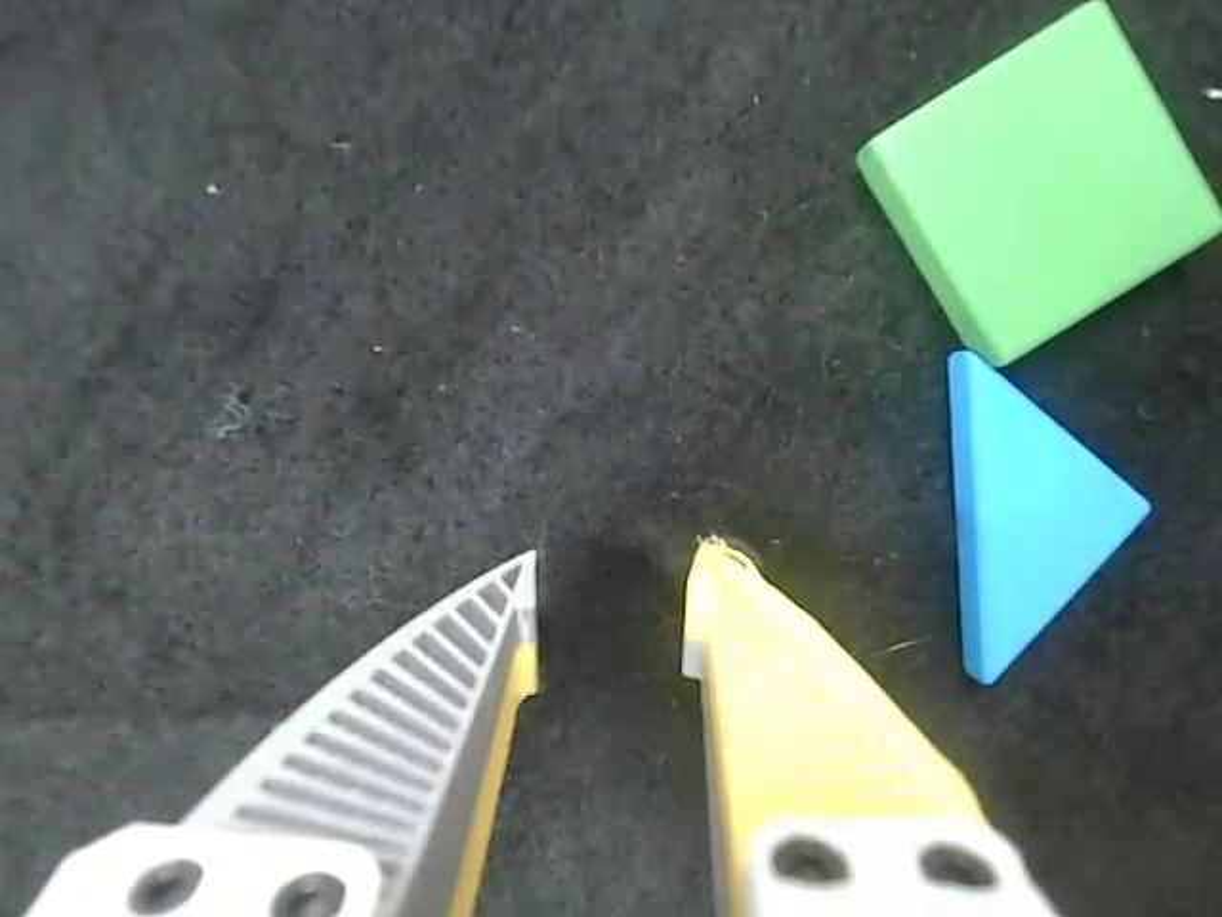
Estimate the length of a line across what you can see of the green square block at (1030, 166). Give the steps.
Physical size ~ 3.4 cm
Endpoints: (974, 74), (1112, 299)
Apparent size = sqrt((1112 - 974)**2 + (299 - 74)**2) = 264 px
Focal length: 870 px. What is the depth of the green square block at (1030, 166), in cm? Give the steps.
Distance from the camera = focal length * physical size / apparent size = 870 * 3.4 / 264 = 11.2 cm
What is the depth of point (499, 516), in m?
0.131
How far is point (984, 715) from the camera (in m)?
0.131
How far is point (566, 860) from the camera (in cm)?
13.7
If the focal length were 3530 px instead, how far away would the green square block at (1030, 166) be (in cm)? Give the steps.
Distance from the camera = focal length * physical size / apparent size = 3530 * 3.4 / 264 = 45.5 cm
